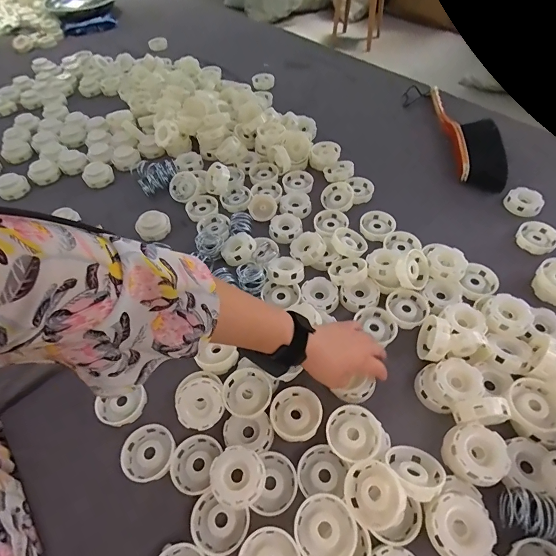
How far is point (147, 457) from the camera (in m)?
0.459
